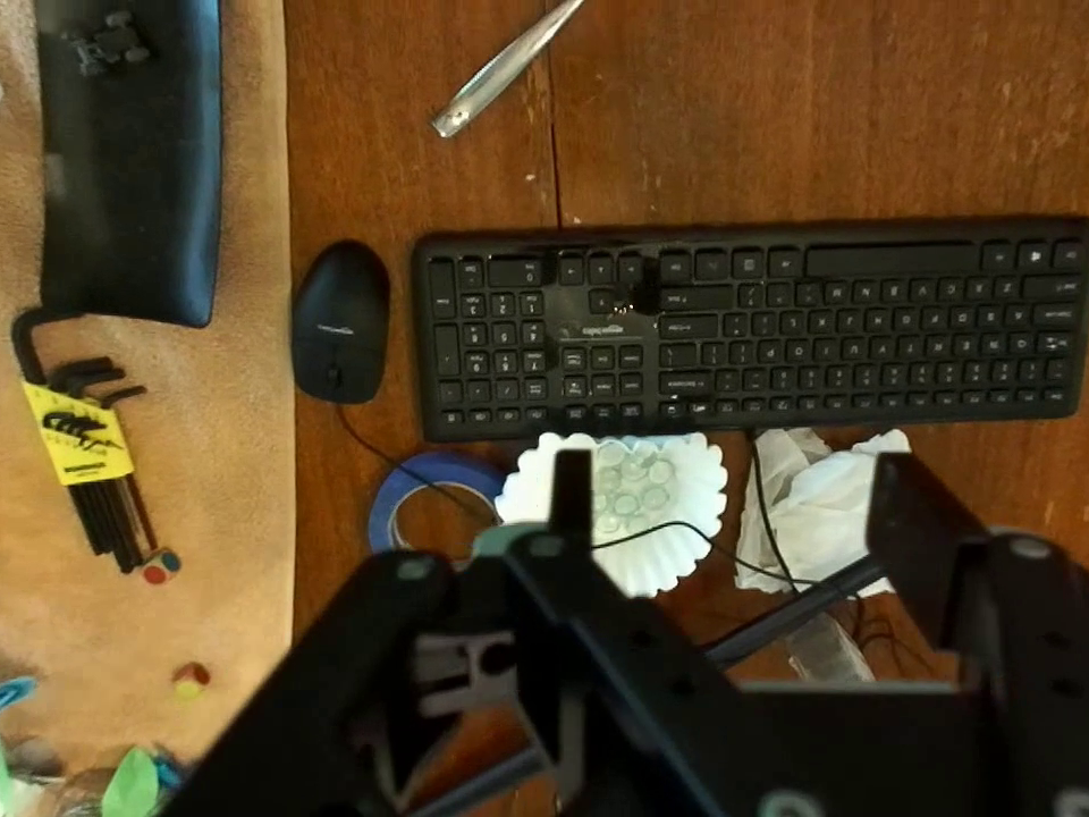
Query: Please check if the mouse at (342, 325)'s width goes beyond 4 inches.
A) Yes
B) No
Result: B
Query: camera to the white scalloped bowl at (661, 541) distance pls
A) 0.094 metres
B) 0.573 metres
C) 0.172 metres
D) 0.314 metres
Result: B
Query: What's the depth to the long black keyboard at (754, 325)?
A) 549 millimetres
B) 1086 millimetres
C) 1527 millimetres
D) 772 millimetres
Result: A
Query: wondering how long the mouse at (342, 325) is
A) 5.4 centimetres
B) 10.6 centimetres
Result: B
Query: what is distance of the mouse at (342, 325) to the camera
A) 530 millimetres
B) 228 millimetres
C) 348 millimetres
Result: A
